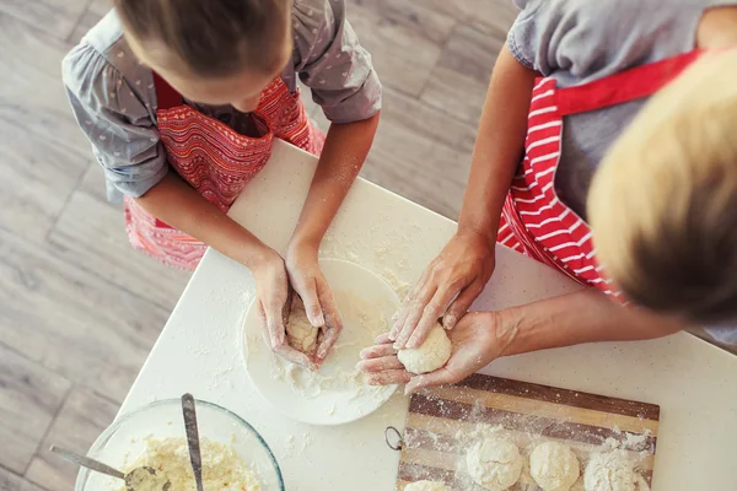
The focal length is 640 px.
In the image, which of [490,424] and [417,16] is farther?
[417,16]

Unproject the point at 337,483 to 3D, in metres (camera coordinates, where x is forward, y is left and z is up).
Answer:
(0.98, 0.05, -0.37)

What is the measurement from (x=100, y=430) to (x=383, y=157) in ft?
3.52

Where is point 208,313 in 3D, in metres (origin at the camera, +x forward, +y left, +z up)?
(1.01, 0.26, -0.11)

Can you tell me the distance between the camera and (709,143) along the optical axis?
51 cm

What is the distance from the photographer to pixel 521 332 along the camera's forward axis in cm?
99

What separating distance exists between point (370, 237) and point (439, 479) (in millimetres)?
401

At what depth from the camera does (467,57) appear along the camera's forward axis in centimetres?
194

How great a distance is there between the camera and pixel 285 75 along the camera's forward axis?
0.98 m

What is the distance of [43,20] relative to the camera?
6.25ft

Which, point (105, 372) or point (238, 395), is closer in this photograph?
point (238, 395)

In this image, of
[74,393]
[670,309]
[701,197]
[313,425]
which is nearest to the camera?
[701,197]

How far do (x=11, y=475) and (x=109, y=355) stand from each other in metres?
0.38

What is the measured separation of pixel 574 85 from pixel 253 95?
0.43 metres

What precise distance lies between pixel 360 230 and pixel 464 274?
0.63ft

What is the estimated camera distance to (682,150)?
52 centimetres

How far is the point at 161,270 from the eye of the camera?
5.87ft

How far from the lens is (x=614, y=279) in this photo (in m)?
0.63

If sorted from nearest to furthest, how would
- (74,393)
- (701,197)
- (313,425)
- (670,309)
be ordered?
1. (701,197)
2. (670,309)
3. (313,425)
4. (74,393)

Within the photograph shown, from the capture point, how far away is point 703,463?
101 centimetres

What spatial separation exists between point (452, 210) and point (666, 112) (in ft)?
4.28

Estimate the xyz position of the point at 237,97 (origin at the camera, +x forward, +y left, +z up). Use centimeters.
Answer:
(75, 16, 18)

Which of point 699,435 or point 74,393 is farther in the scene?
point 74,393
